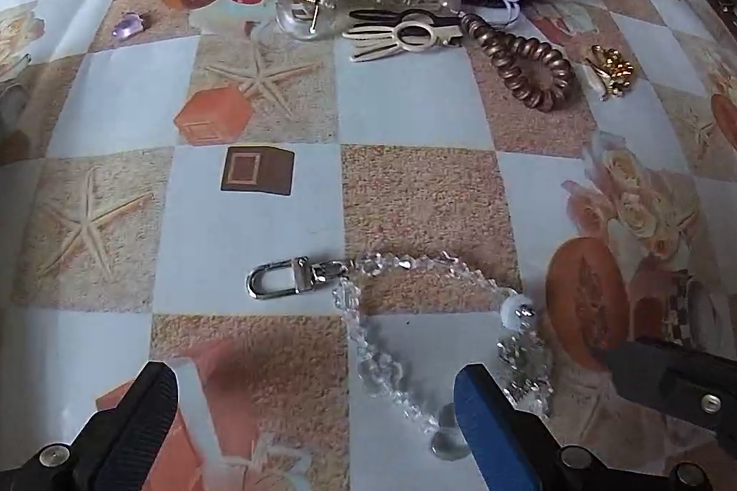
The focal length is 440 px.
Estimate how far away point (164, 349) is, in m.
0.130
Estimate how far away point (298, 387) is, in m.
0.127
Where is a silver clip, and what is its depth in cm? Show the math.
Position in the image: (310, 275)
Opposite edges: (247, 286), (348, 265)
Apparent size = √((348 - 247)² + (286 - 265)²) = 103 px
True size ≈ 3.3 cm
Depth = focal length × true size / apparent size = 440 × 3.3 / 103 = 14.1 cm
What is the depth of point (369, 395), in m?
0.126
